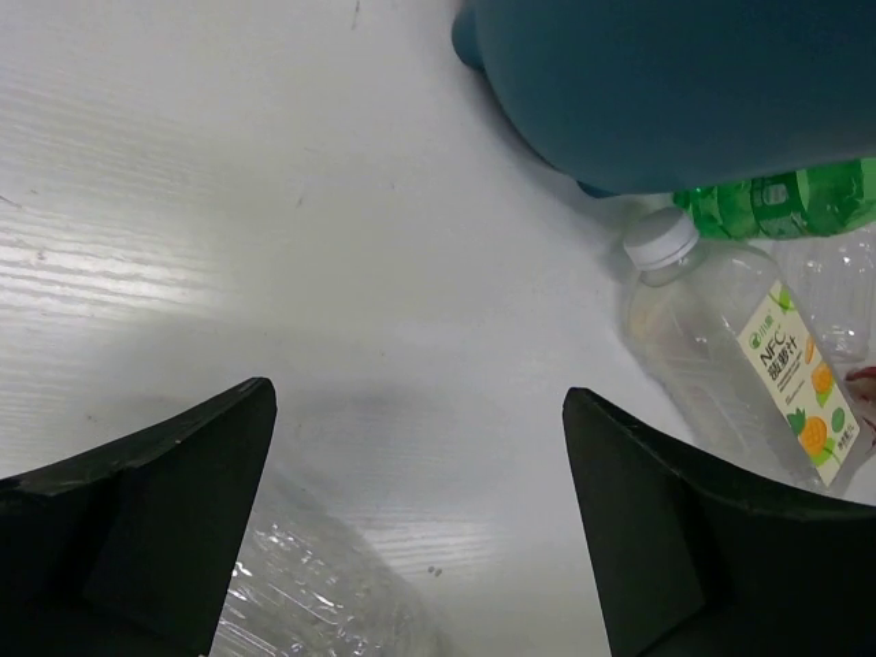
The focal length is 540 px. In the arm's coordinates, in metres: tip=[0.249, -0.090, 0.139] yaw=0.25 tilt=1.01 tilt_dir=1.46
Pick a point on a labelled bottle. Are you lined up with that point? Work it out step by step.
Labelled bottle: at (716, 325)
Spot straight below the gripper: (297, 373)
Error right in the image ≈ 0.219 m
Error up in the image ≈ 0.029 m
Image right, in the arm's axes = (cos(yaw), sin(yaw)) = (cos(0.25), sin(0.25)) = (0.969, 0.247)
Image up, in the arm's axes = (-sin(yaw), cos(yaw)) = (-0.247, 0.969)
Move = error right * image right + error up * image up = 0.219 * (0.969, 0.247) + 0.029 * (-0.247, 0.969) = (0.205, 0.082) m
Target = tip + move = (0.249, -0.090) + (0.205, 0.082) = (0.454, -0.008) m
Distance to move = sqrt(0.205^2 + 0.082^2) = 0.221 m
Lined up (within 0.02 m)? 0.221 >= 0.02, so no
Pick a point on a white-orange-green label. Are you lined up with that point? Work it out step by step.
White-orange-green label: at (780, 348)
Spot straight below the gripper: (297, 373)
Error right in the image ≈ 0.264 m
Error up in the image ≈ 0.016 m
Image right, in the arm's axes = (cos(yaw), sin(yaw)) = (cos(0.25), sin(0.25)) = (0.969, 0.247)
Image up, in the arm's axes = (-sin(yaw), cos(yaw)) = (-0.247, 0.969)
Move = error right * image right + error up * image up = 0.264 * (0.969, 0.247) + 0.016 * (-0.247, 0.969) = (0.252, 0.081) m
Target = tip + move = (0.249, -0.090) + (0.252, 0.081) = (0.501, -0.009) m
Distance to move = sqrt(0.252^2 + 0.081^2) = 0.265 m
Lined up (within 0.02 m)? 0.265 >= 0.02, so no
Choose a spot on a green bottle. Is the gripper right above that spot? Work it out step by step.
Green bottle: at (828, 199)
Spot straight below the gripper: (297, 373)
Error right in the image ≈ 0.277 m
Error up in the image ≈ 0.102 m
Image right, in the arm's axes = (cos(yaw), sin(yaw)) = (cos(0.25), sin(0.25)) = (0.969, 0.247)
Image up, in the arm's axes = (-sin(yaw), cos(yaw)) = (-0.247, 0.969)
Move = error right * image right + error up * image up = 0.277 * (0.969, 0.247) + 0.102 * (-0.247, 0.969) = (0.243, 0.167) m
Target = tip + move = (0.249, -0.090) + (0.243, 0.167) = (0.492, 0.077) m
Distance to move = sqrt(0.243^2 + 0.167^2) = 0.295 m
Lined up (within 0.02 m)? 0.295 >= 0.02, so no
